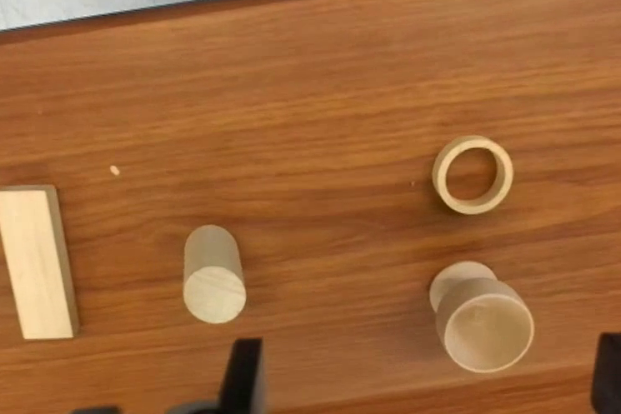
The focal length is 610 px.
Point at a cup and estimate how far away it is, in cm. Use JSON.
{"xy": [487, 331], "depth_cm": 34.0}
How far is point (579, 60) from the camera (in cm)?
33.6
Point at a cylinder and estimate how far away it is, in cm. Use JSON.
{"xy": [214, 276], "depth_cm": 31.0}
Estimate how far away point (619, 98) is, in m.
0.344
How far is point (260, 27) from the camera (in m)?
0.328
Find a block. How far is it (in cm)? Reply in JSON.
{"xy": [35, 264], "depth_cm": 35.5}
